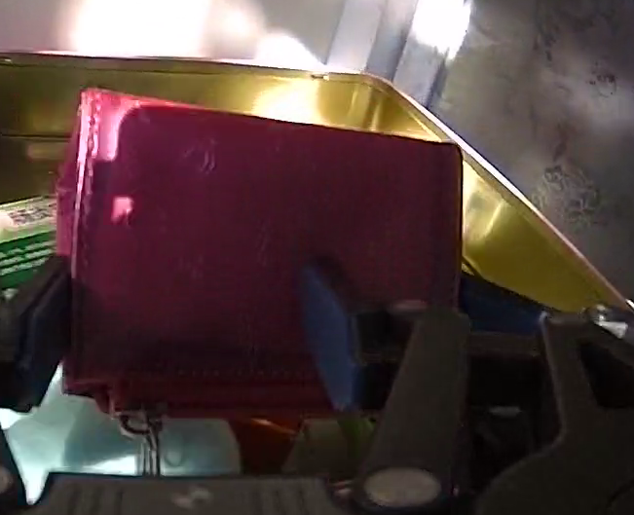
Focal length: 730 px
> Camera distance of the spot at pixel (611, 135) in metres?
0.560
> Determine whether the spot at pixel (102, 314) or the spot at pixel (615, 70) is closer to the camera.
spot at pixel (102, 314)
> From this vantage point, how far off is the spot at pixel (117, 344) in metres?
0.129
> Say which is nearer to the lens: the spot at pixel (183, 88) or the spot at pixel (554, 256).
spot at pixel (554, 256)
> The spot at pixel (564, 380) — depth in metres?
0.088
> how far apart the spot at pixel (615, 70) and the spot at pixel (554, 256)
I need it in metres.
0.263
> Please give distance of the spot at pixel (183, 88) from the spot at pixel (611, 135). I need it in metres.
0.351
